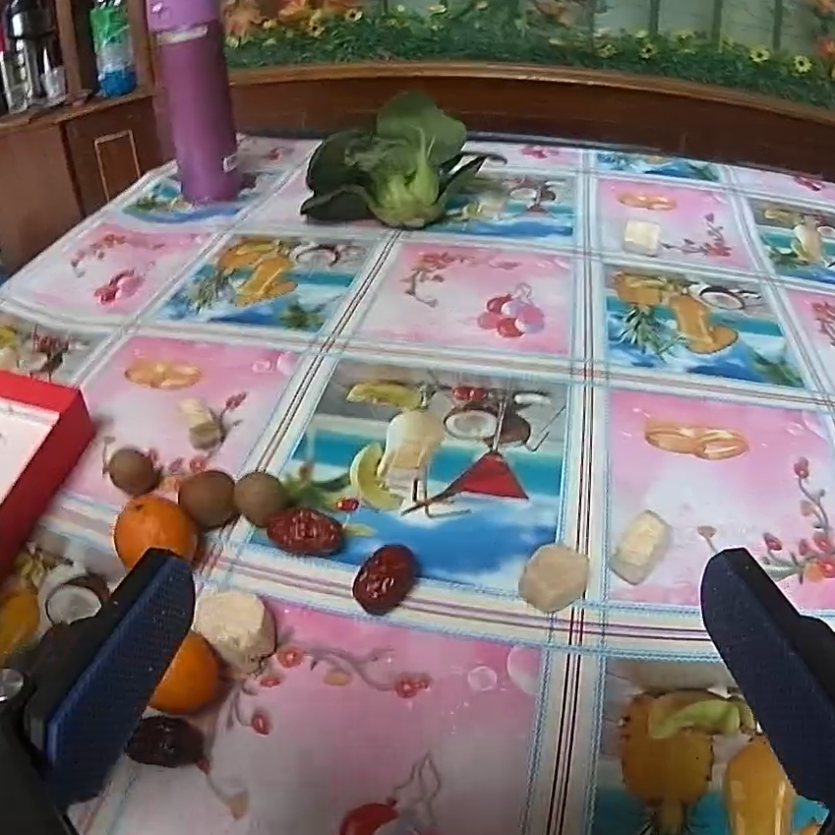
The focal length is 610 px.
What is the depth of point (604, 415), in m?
0.296
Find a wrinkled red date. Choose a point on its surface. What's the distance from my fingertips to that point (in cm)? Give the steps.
Where the fingertips would meet: at (453, 543), depth ≈ 12.9 cm
Wrinkled red date: at (387, 573), depth ≈ 20.9 cm
Ahead = object depth − fingertip depth = 20.9 − 12.9 = 8.0 cm
Right of the fingertips ≈ -2.3 cm
Down from the fingertips ≈ 3.4 cm
Total distance = √(ahead² + right² + down²) = √(8.0² + (-2.3)² + 3.4²) = 9.0 cm
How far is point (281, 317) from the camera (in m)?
0.367
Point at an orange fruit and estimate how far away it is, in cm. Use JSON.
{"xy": [190, 681], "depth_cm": 16.9}
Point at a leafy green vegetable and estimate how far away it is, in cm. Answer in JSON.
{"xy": [397, 170], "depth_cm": 43.5}
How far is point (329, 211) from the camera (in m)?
0.473
